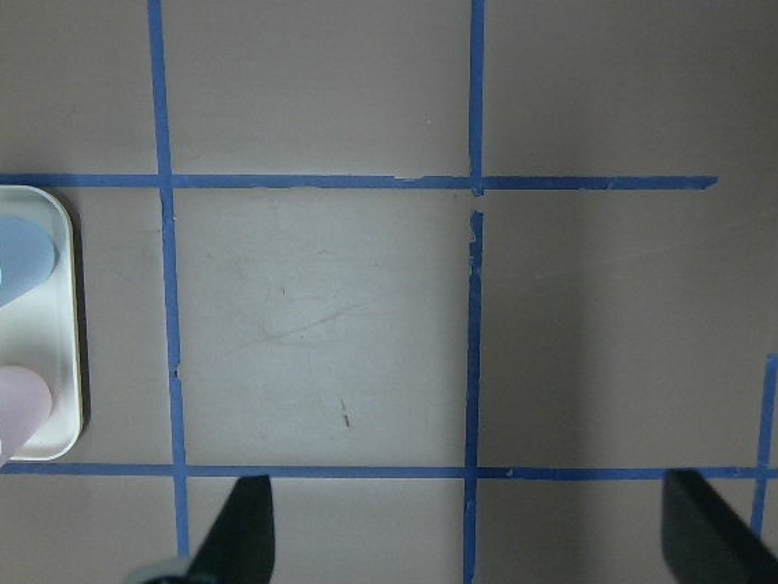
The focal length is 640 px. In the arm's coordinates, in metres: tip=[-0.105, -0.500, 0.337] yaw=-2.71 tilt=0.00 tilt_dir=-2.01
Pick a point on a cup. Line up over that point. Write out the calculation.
Cup: at (13, 401)
Where the gripper would land: (432, 281)
Error right in the picture ≈ -0.308 m
Error up in the picture ≈ -0.076 m
Picture right, in the arm's axes = (cos(yaw), sin(yaw)) = (cos(-2.71), sin(-2.71)) = (-0.908, -0.418)
Picture up, in the arm's axes = (-sin(yaw), cos(yaw)) = (0.418, -0.908)
Move = error right × picture right + error up × picture up = -0.308 × (-0.908, -0.418) + (-0.076) × (0.418, -0.908) = (0.248, 0.198) m
Target = tip + move = (-0.105, -0.500) + (0.248, 0.198) = (0.143, -0.302) m
Length of the move = √(0.248² + 0.198²) = 0.317 m
Lined up before the move (within 0.02 m)? 0.317 ≥ 0.02, so no
